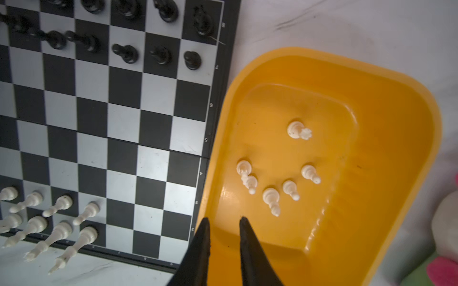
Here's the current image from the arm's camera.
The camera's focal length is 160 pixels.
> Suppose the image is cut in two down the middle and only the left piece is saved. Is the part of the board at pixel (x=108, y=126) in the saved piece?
yes
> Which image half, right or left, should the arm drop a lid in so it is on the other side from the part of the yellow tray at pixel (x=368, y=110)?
left
